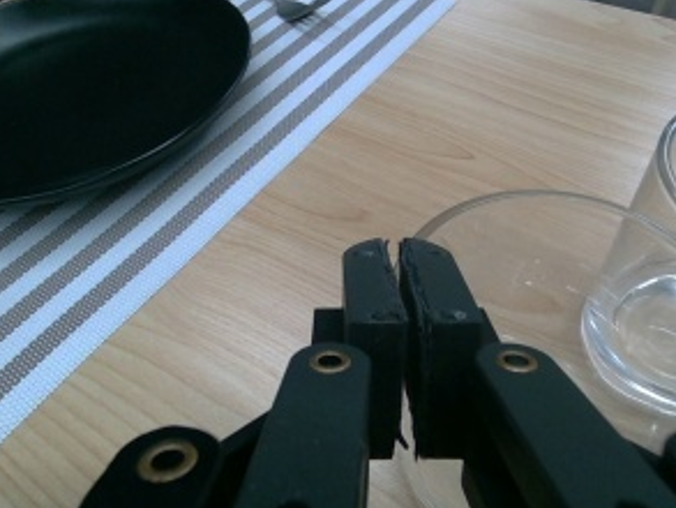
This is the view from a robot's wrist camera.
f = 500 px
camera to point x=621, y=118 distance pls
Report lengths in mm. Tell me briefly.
I'd estimate 260 mm.
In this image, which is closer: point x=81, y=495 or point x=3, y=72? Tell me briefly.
Point x=81, y=495 is nearer the lens.
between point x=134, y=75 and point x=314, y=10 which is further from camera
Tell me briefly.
The farther one is point x=314, y=10.
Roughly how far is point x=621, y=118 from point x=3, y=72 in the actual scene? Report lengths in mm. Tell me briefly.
I get 369 mm.
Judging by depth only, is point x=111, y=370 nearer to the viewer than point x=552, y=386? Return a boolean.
false
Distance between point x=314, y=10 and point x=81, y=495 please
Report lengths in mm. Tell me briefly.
About 323 mm apart.
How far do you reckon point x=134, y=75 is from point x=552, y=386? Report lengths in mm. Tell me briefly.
Around 315 mm, point to point.
